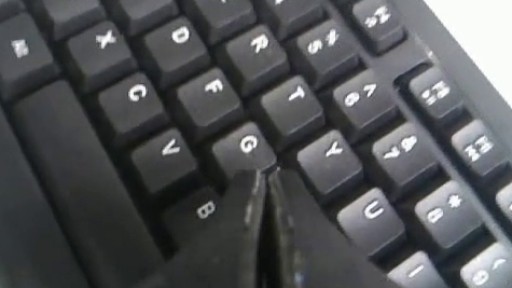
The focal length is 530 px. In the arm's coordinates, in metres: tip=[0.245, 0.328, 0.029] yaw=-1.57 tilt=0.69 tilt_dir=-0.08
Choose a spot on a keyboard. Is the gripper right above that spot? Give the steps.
Keyboard: pixel (157, 23)
Where the gripper would land: (259, 240)
Offset right in the image ≈ -0.031 m
Offset up in the image ≈ 0.062 m
Image right, in the arm's axes = (cos(yaw), sin(yaw)) = (cos(-1.57), sin(-1.57)) = (0.001, -1.000)
Image up, in the arm's axes = (-sin(yaw), cos(yaw)) = (1.000, 0.001)
Move = offset right * image right + offset up * image up = -0.031 * (0.001, -1.000) + 0.062 * (1.000, 0.001) = (0.062, 0.031) m
Goal = tip + move = (0.245, 0.328) + (0.062, 0.031) = (0.307, 0.359) m
Distance to move = sqrt(0.062^2 + 0.031^2) = 0.069 m
Lined up (within 0.02 m)? 0.069 >= 0.02, so no
